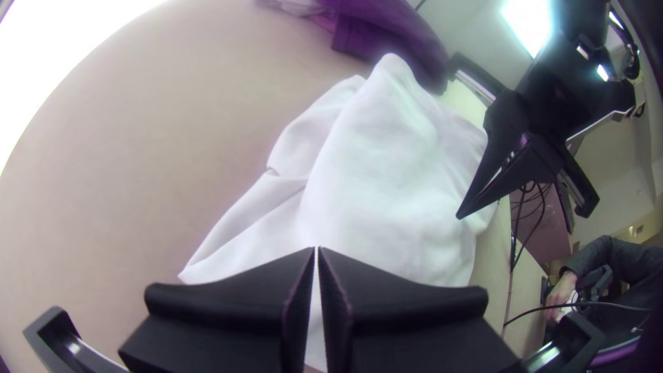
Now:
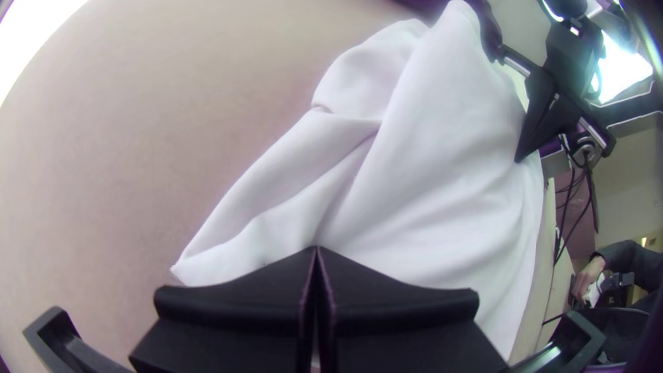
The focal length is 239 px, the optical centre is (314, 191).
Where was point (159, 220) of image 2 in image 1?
[169, 249]
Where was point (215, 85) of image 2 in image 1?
[200, 156]
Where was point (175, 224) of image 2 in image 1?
[180, 252]
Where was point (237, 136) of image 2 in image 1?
[217, 193]
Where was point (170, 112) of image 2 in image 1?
[171, 176]
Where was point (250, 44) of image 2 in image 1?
[222, 120]
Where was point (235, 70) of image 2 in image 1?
[213, 143]
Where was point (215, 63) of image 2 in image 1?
[198, 138]
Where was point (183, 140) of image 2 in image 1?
[181, 196]
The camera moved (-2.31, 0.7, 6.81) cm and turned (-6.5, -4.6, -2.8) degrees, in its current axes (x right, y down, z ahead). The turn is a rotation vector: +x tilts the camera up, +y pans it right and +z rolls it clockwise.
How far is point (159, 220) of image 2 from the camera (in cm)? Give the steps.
Same point in image 1: (169, 249)
Lens distortion: too large to triangulate
Depth ≈ 10.2 cm
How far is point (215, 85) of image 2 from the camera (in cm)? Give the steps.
Same point in image 1: (200, 156)
Lens distortion: too large to triangulate
Depth ≈ 12.6 cm
